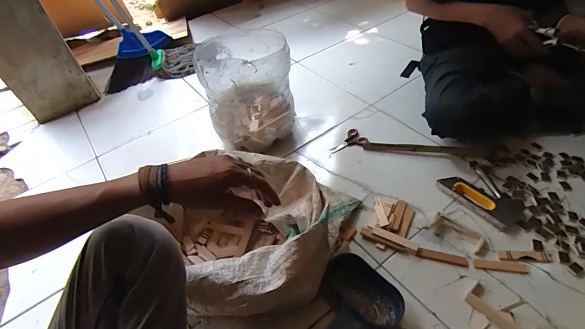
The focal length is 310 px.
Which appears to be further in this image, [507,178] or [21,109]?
[21,109]

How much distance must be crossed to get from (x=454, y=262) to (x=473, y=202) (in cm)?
16.4

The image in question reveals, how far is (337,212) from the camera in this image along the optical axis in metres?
0.720

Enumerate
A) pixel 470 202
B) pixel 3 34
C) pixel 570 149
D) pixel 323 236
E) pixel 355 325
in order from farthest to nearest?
1. pixel 3 34
2. pixel 570 149
3. pixel 470 202
4. pixel 323 236
5. pixel 355 325

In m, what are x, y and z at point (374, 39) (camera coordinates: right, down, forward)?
(0.345, -0.525, 1.318)

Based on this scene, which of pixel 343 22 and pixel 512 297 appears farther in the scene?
pixel 343 22

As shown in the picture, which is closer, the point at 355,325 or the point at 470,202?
the point at 355,325

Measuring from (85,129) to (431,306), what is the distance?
3.947ft

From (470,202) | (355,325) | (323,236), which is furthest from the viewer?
(470,202)

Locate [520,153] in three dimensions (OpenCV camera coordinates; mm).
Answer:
(593, -29, 814)

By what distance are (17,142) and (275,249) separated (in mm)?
1037

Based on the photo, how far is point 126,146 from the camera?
1.035 metres

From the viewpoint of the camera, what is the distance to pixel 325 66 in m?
1.214

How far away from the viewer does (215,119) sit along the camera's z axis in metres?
0.871

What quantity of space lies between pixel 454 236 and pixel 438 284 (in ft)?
0.413

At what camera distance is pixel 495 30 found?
2.710ft

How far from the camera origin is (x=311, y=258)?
556mm

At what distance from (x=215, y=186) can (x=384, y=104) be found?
794 millimetres

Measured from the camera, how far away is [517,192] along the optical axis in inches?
29.01

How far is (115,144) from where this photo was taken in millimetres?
1048

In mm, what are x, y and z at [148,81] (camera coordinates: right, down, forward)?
(-567, -326, 1230)

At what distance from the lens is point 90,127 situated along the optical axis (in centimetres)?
112.2

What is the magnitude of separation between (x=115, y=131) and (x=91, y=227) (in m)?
0.828
